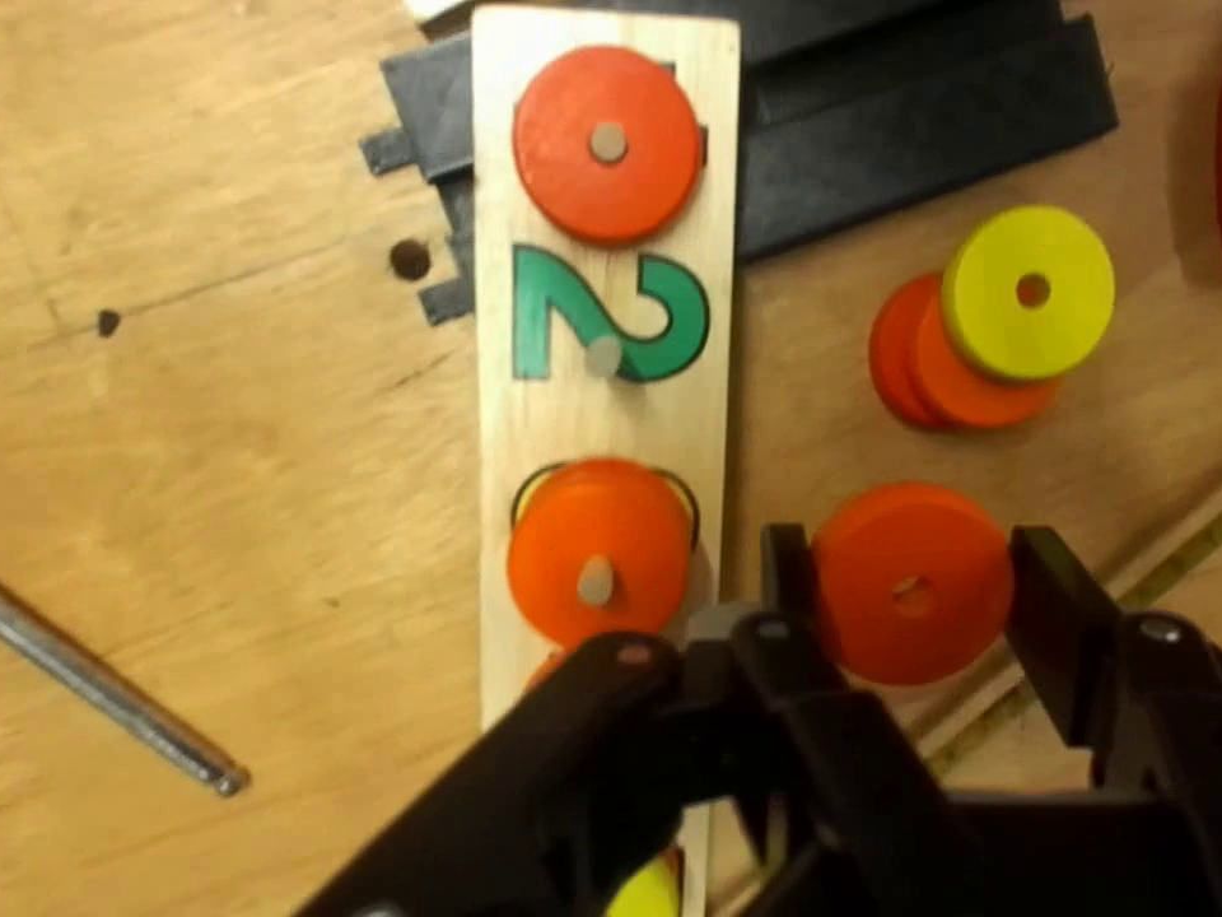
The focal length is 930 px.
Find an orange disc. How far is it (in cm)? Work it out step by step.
Location: (606, 129)
Opposite edges: (552, 61), (660, 227)
Size in the image = √((660 − 552)² + (227 − 61)²) = 198 px
Real size ≈ 3.6 cm
Distance = focal length × real size ÷ size in the image = 930 × 3.6 ÷ 198 = 16.9 cm
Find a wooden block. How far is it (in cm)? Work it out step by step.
Location: (567, 412)
Opposite edges: (479, 366), (728, 366)
Size in the image = 728 − 479 = 249 px
Real size ≈ 5.3 cm
Distance = focal length × real size ÷ size in the image = 930 × 5.3 ÷ 249 = 19.8 cm
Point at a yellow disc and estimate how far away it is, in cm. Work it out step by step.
Location: (1030, 269)
Opposite edges: (977, 365), (1084, 223)
Size in the image = √((1084 − 977)² + (365 − 223)²) = 178 px
Real size ≈ 3.8 cm
Distance = focal length × real size ÷ size in the image = 930 × 3.8 ÷ 178 = 19.9 cm
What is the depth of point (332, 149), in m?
0.213
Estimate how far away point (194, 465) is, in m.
0.220
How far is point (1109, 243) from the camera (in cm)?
22.9
